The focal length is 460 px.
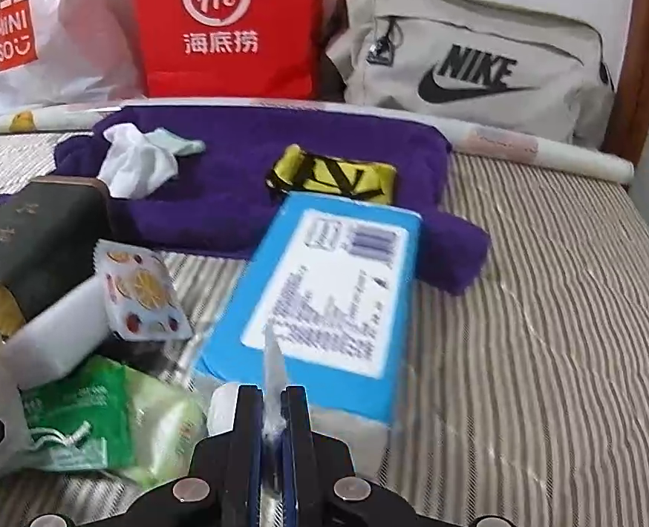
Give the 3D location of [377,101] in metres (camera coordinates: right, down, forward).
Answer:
(0.065, -0.189, 0.510)

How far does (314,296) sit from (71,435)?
0.461 feet

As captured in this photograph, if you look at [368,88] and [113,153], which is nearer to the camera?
[113,153]

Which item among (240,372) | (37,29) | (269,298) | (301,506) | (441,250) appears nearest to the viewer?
(301,506)

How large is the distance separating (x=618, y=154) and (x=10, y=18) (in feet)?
2.997

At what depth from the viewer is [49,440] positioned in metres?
0.187

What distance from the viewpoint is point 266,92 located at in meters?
0.550

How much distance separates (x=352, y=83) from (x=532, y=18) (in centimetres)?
24.7

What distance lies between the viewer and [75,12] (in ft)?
1.468

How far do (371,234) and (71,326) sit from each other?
0.176 meters

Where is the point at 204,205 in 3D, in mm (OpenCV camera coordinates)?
(-86, -43, 323)

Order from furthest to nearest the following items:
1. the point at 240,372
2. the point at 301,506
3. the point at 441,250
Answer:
1. the point at 441,250
2. the point at 240,372
3. the point at 301,506

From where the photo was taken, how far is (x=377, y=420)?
0.177 m

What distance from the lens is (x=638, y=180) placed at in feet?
1.986

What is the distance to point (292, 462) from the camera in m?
0.081

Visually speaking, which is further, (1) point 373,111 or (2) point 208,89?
(2) point 208,89

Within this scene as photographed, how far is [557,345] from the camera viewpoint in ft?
0.951

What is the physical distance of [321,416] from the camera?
181 millimetres

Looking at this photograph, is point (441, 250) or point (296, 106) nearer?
point (441, 250)

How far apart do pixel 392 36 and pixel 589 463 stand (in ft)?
1.538

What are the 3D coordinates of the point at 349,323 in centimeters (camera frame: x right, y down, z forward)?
(1.2, 2.8, 21.2)

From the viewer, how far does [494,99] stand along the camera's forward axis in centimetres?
47.8

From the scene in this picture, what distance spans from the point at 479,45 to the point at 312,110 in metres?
0.213
